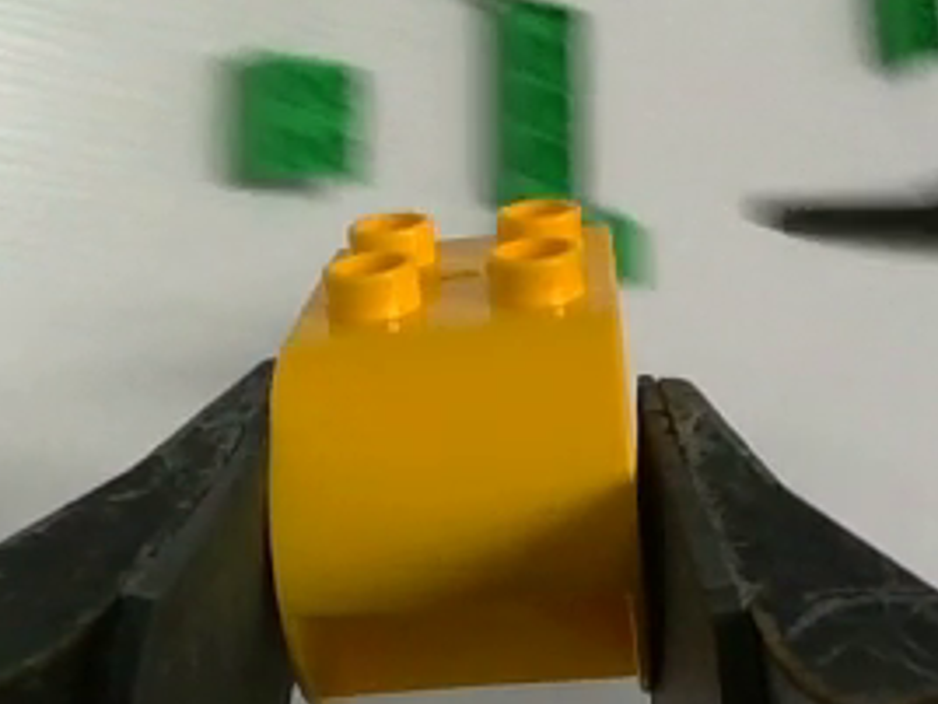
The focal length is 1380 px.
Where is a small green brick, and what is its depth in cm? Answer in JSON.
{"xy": [292, 138], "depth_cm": 35.6}
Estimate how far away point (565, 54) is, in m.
0.437
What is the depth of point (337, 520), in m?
0.124
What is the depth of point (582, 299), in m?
0.138
